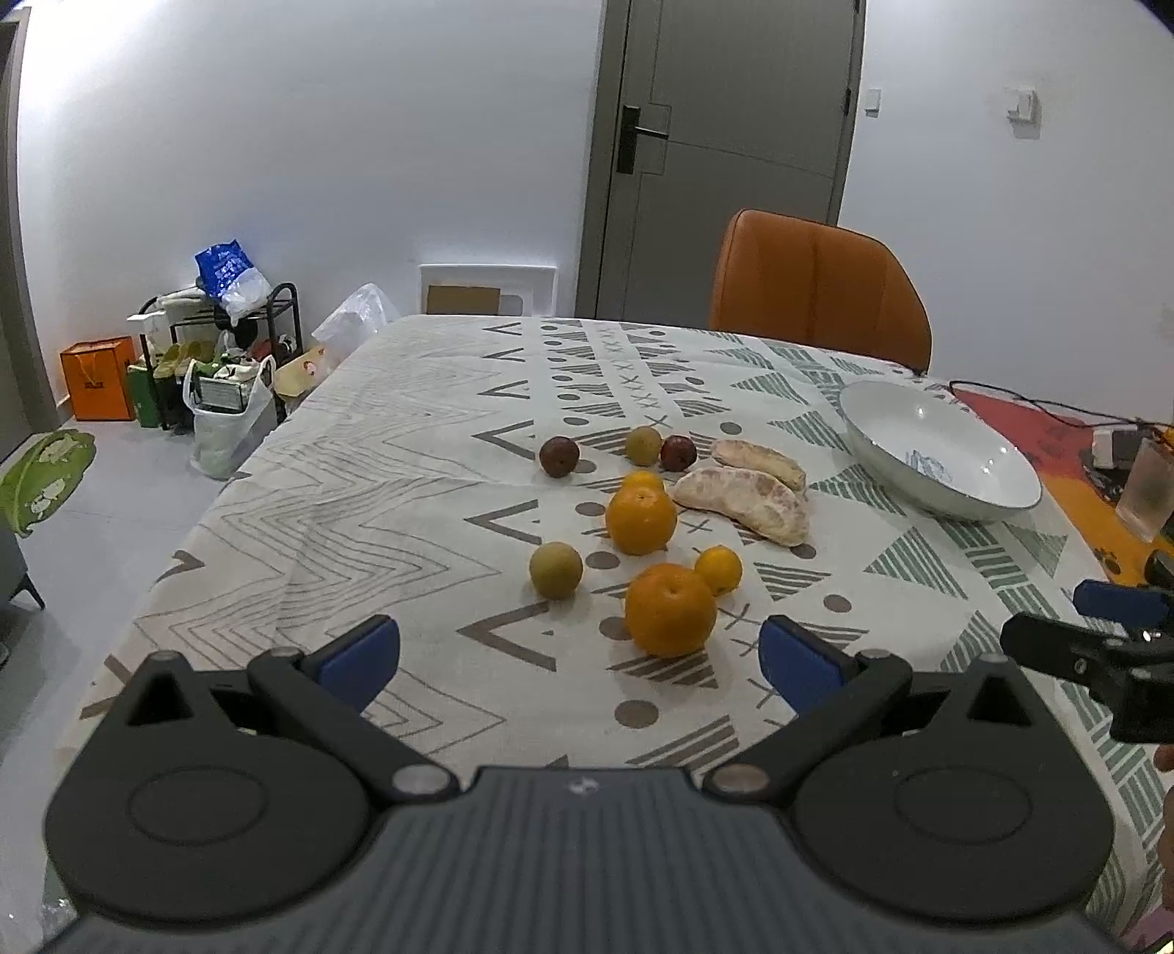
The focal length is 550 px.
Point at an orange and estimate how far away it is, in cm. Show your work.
Pixel: (670, 610)
Endpoints: (670, 563), (670, 657)
Apparent span = 657 - 563 = 94 px
Real span ≈ 4.2 cm
Distance from the camera = focal length * real span / apparent span = 550 * 4.2 / 94 = 24.6 cm
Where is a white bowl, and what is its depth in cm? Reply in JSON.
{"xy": [915, 442], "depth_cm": 45.0}
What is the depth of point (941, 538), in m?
0.339
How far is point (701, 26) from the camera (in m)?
1.258
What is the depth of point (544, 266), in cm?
171.4
